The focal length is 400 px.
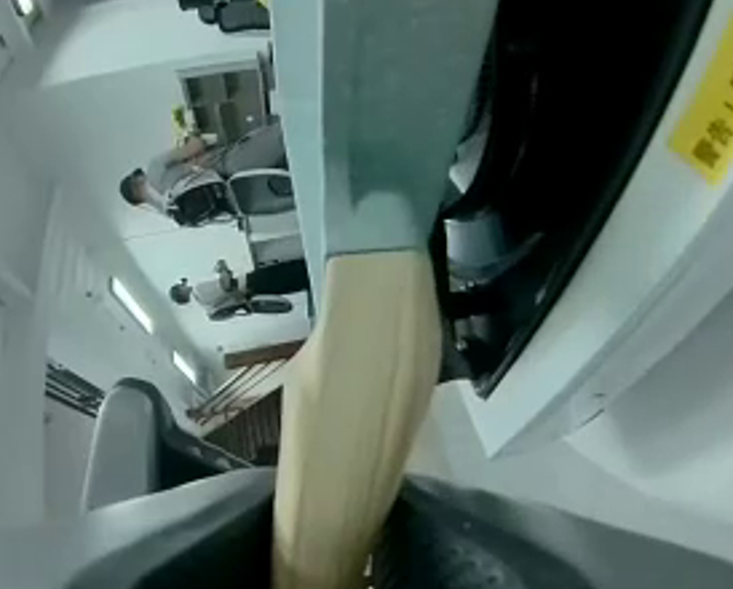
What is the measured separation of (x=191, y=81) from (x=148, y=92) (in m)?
0.366

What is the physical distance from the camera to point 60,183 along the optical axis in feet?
9.614

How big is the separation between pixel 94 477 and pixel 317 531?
0.369 ft

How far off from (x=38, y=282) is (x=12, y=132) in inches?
48.16

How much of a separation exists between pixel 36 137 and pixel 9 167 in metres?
0.313

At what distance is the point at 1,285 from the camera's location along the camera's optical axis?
6.922 ft

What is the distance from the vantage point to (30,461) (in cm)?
200.1

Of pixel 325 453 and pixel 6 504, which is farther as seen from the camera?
pixel 6 504

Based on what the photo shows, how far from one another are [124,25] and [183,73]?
3.295 feet

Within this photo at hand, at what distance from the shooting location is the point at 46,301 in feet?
8.346

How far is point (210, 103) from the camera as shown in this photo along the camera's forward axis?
8.786ft

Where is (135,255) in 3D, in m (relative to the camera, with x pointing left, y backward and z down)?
(2.490, -3.985, -0.411)

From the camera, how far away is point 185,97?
258.7cm

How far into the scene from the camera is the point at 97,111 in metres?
2.525

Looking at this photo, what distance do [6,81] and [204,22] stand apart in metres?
1.644

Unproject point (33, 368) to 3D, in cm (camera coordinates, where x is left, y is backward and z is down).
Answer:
(222.6, -223.0, 51.0)

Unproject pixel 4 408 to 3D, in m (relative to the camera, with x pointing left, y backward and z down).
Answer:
(2.374, -2.071, 0.770)

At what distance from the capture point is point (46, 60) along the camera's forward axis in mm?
2379

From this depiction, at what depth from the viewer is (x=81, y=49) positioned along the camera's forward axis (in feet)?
8.057
